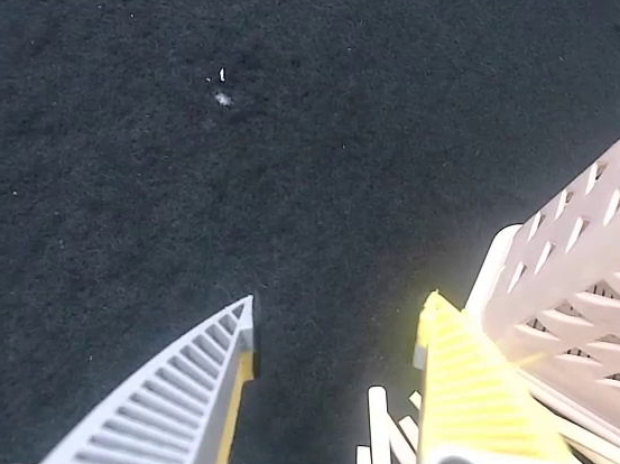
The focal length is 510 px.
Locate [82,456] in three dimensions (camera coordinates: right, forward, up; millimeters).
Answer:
(-35, 78, -35)

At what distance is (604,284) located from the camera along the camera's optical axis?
13.7 centimetres

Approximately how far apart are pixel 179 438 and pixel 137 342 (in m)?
0.092

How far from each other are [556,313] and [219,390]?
0.105 meters

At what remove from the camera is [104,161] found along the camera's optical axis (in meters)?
0.198

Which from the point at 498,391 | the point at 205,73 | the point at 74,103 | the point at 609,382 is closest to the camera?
the point at 498,391

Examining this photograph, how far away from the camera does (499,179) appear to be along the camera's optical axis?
242 millimetres

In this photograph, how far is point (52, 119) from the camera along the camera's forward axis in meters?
0.201

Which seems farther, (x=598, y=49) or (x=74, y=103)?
(x=598, y=49)

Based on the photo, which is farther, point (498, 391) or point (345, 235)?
point (345, 235)

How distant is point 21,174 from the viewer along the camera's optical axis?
0.615ft

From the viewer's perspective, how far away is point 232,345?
11.1cm

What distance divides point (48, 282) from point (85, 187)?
0.128 feet

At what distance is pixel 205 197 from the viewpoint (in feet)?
0.659

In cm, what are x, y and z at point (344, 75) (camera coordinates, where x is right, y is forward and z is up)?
(1.7, 25.0, 7.6)

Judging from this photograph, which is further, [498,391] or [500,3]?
[500,3]

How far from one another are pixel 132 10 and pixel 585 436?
25.4 cm

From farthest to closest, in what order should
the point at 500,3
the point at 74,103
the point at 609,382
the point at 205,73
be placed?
the point at 500,3, the point at 205,73, the point at 74,103, the point at 609,382

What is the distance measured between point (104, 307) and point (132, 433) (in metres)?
0.097

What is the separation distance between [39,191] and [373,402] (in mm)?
142

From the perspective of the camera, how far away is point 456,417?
0.093 metres

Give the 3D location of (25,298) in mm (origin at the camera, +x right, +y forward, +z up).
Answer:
(-93, 168, -22)

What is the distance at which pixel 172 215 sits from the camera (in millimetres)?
194
